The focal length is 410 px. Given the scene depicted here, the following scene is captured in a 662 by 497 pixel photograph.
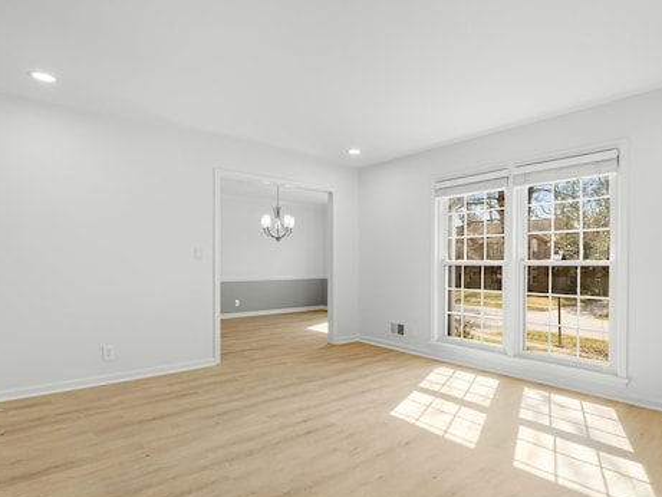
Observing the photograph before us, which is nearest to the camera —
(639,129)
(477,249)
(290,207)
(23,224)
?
(639,129)

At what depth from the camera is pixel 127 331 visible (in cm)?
428

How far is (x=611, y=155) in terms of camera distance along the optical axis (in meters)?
3.34

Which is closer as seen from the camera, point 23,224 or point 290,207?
point 23,224

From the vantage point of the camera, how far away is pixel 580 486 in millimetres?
1979

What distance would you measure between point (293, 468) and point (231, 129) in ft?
11.7

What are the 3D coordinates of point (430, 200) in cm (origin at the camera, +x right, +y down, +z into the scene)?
(126, -59, 502)

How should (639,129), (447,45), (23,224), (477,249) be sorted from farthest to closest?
(477,249)
(23,224)
(639,129)
(447,45)

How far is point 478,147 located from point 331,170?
7.04 feet

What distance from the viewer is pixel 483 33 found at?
8.25 ft

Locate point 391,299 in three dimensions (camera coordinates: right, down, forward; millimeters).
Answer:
(849, 708, 5511)

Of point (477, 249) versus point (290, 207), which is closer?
point (477, 249)

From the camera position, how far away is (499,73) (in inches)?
118

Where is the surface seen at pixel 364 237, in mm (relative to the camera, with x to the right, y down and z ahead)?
(514, -149, 6009)

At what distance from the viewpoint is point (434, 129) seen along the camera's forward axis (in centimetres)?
433

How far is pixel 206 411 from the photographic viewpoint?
3299mm

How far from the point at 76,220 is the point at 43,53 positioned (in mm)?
1494

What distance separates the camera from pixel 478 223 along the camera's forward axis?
4.60 metres

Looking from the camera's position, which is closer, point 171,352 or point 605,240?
point 605,240

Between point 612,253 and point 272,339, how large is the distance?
468 centimetres

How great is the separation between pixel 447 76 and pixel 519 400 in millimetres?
2726

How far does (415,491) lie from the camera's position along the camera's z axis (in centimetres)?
201

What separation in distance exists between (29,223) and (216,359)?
2177 mm
